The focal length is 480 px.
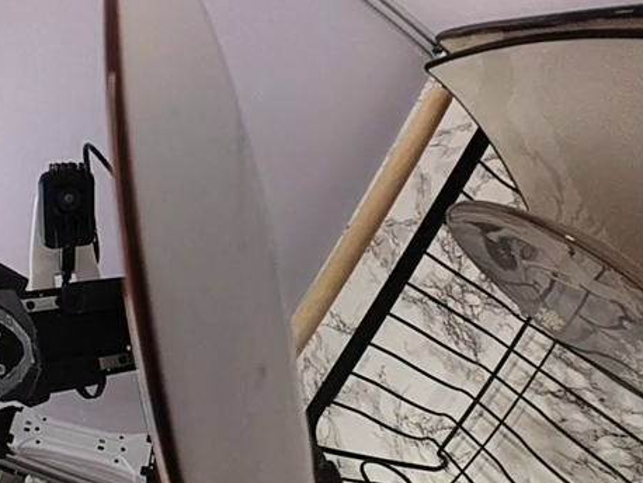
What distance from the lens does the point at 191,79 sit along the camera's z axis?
0.062 meters

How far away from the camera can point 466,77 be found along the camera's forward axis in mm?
271

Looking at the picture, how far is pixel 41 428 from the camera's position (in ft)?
1.720

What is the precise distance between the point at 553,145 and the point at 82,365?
31.8 cm

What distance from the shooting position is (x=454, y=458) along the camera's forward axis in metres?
0.400

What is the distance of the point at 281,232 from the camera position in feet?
2.643

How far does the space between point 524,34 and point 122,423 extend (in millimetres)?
842

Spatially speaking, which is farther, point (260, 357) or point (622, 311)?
point (622, 311)

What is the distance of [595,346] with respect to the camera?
12.37 inches

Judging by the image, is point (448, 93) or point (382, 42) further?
point (382, 42)

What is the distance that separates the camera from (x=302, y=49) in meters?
0.747

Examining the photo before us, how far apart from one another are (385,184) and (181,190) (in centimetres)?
28.2

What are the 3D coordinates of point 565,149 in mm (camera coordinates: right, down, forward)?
(144, -53, 258)

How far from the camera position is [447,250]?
0.545 meters

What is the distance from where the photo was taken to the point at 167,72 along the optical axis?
60 mm

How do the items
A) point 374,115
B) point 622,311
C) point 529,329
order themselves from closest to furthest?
point 622,311, point 529,329, point 374,115

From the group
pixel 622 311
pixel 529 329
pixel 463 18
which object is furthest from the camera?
pixel 463 18

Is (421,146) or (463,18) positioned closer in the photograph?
(421,146)

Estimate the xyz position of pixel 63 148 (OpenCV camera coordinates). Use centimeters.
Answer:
(-37.8, -14.1, 63.6)

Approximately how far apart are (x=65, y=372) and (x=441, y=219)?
27.6 centimetres

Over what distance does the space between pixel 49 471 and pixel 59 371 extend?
25.96 inches

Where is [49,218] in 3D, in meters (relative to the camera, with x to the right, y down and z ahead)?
(-0.165, -0.015, 0.262)

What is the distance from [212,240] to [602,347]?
0.337 meters
